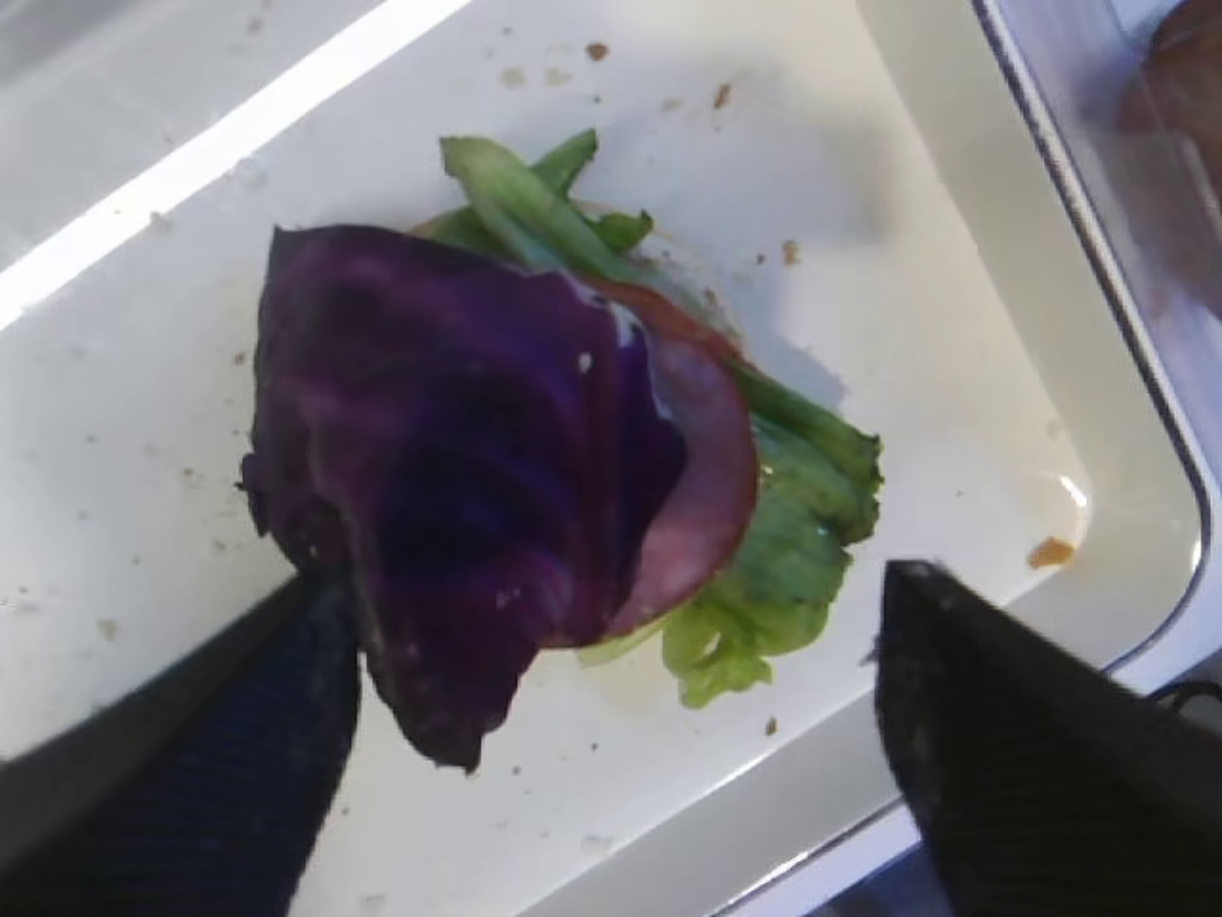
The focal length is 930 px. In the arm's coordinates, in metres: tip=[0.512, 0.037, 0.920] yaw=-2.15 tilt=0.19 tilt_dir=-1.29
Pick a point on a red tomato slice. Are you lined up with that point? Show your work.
Red tomato slice: at (697, 488)
Going straight down, the gripper lands at: (595, 552)
Error right in the image ≈ 0.017 m
Error up in the image ≈ 0.009 m
Image right, in the arm's axes = (cos(yaw), sin(yaw)) = (cos(-2.15), sin(-2.15)) = (-0.547, -0.837)
Image up, in the arm's axes = (-sin(yaw), cos(yaw)) = (0.837, -0.547)
Move = error right · image right + error up · image up = 0.017 · (-0.547, -0.837) + 0.009 · (0.837, -0.547) = (-0.002, -0.019) m
Target = tip + move = (0.512, 0.037) + (-0.002, -0.019) = (0.510, 0.018) m
Distance to move = √((-0.002)² + (-0.019)²) = 0.019 m
Lined up (within 0.02 m)? 0.019 < 0.02, so yes
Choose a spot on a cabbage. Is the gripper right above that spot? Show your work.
Cabbage: at (461, 480)
Going straight down, the gripper lands at: (595, 552)
Error right in the image ≈ -0.020 m
Error up in the image ≈ 0.013 m
Image right, in the arm's axes = (cos(yaw), sin(yaw)) = (cos(-2.15), sin(-2.15)) = (-0.547, -0.837)
Image up, in the arm's axes = (-sin(yaw), cos(yaw)) = (0.837, -0.547)
Move = error right · image right + error up · image up = -0.020 · (-0.547, -0.837) + 0.013 · (0.837, -0.547) = (0.022, 0.010) m
Target = tip + move = (0.512, 0.037) + (0.022, 0.010) = (0.534, 0.047) m
Distance to move = √(0.022² + 0.010²) = 0.024 m
Lined up (within 0.02 m)? 0.024 ≥ 0.02, so no
